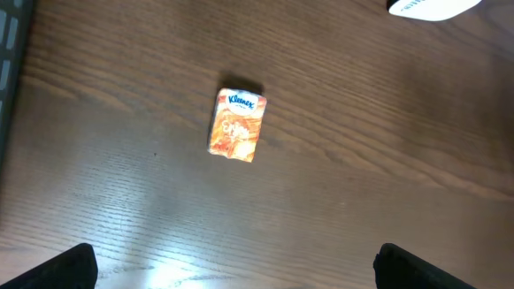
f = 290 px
Determine how far the end effector tips are from the orange packet. Roughly 0.234 m.
